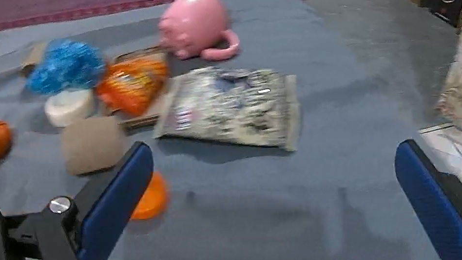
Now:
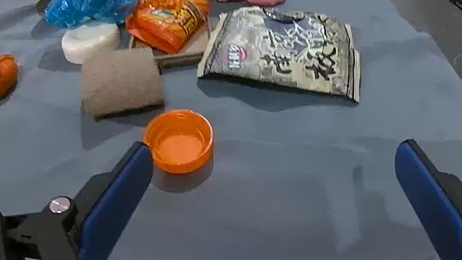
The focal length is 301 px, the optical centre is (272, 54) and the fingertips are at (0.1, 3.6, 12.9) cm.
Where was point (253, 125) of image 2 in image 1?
[202, 177]
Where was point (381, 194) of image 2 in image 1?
[314, 228]
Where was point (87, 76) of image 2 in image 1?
[68, 140]
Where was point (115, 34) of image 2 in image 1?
[90, 99]
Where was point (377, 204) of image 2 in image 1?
[310, 237]
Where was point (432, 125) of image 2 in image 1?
[362, 168]
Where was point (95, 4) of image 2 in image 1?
[70, 74]
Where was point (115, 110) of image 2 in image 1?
[91, 170]
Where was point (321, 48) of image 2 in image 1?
[259, 105]
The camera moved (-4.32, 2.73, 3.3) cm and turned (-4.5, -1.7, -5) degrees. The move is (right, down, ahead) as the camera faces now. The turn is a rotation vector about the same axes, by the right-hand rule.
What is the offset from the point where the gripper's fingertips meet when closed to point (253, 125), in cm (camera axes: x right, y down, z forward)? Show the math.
Match in image 1: (202, 177)
Lens distortion: too large to triangulate
Depth by eye ~ 18.4 cm
Right of the camera = (x - centre x) * depth / focal length = (253 - 272) * 18.4 / 301 = -1.2 cm
Down from the camera = (y - centre y) * depth / focal length = (125 - 54) * 18.4 / 301 = 4.3 cm
Offset = (right, down, depth) - fingertips = (-1.2, 4.3, 18.4) - (0.1, 3.6, 12.9) = (-1.3, 0.7, 5.5) cm
Between the fingers? no
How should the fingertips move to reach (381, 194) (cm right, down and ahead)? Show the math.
Match in image 1: (314, 228)
Lens distortion: too large to triangulate
Depth by eye ~ 14.5 cm
Right of the camera ~ 6.0 cm
Down from the camera ~ 7.7 cm
Offset = (right, down, depth) - fingertips = (6.0, 7.7, 14.5) - (0.1, 3.6, 12.9) = (5.9, 4.1, 1.6) cm
Between the fingers? no
